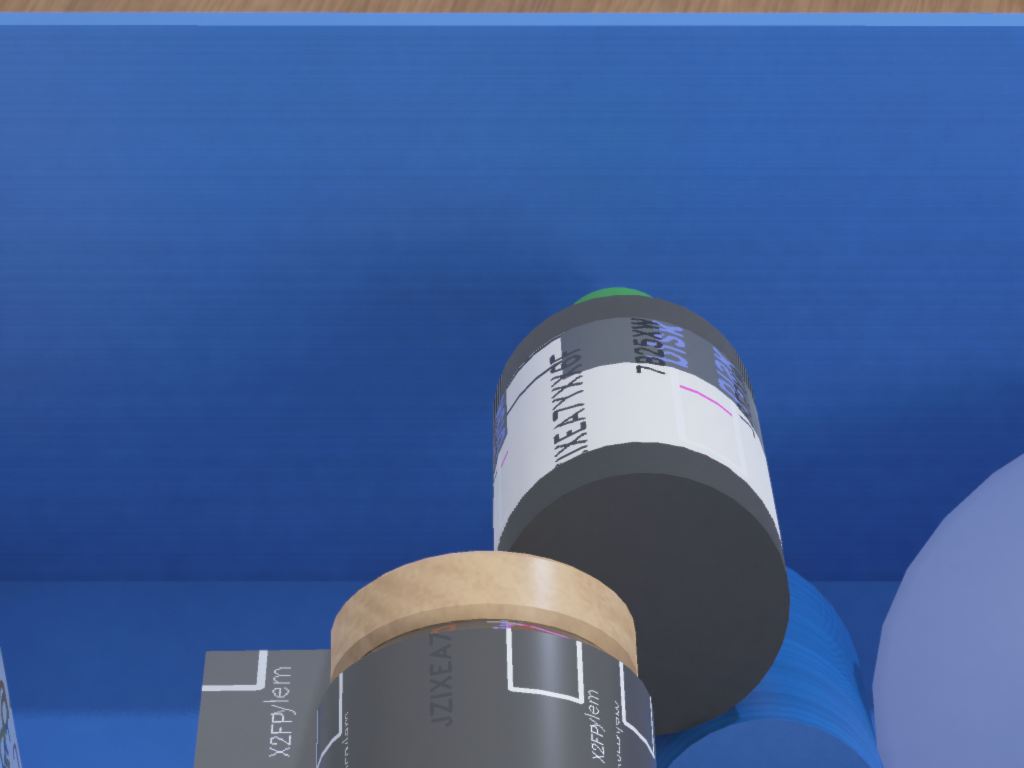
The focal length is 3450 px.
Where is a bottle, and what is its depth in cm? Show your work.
Location: (648, 490)
Endpoints: (494, 538), (770, 486)
Size in pixels = √((770 − 494)² + (538 − 486)²) = 281 px
Actual size ≈ 5.9 cm
Distance from the camera = focal length × actual size / size in pixels = 3450 × 5.9 / 281 = 72.4 cm
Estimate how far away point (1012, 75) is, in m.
0.828
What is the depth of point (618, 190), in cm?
84.5
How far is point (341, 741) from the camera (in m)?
0.630
